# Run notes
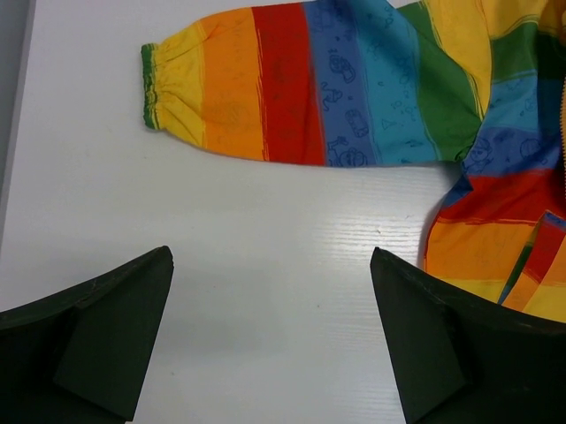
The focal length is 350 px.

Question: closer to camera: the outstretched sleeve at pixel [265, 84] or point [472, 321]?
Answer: point [472, 321]

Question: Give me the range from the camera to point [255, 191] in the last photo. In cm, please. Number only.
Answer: 33.9

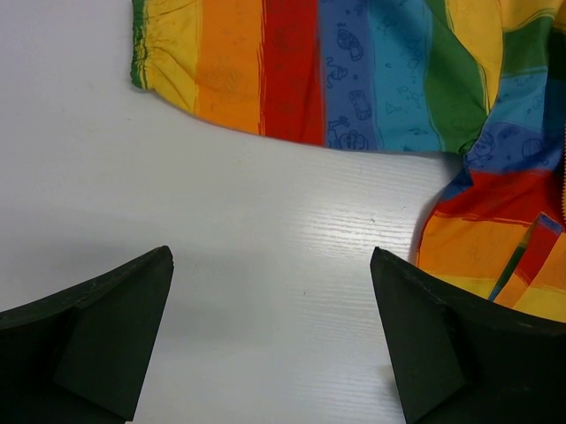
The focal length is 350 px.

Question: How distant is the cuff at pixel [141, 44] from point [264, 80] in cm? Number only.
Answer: 11.0

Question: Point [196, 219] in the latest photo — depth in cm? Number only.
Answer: 30.7

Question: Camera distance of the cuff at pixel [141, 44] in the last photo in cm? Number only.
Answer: 29.7

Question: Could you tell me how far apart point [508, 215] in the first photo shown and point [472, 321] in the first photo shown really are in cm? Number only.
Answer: 32.2

